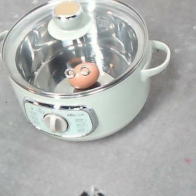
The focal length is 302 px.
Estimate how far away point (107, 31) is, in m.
0.540
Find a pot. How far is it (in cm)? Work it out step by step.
Location: (103, 117)
Endpoints: (23, 109), (143, 19)
Apparent size = sqrt((143 - 23)^2 + (109 - 19)^2) = 150 px
Actual size ≈ 24.3 cm
Depth = focal length * actual size / apparent size = 302 * 24.3 / 150 = 48.9 cm
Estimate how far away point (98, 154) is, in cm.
52.7
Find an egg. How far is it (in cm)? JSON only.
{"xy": [88, 74], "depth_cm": 52.9}
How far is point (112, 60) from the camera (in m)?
0.573
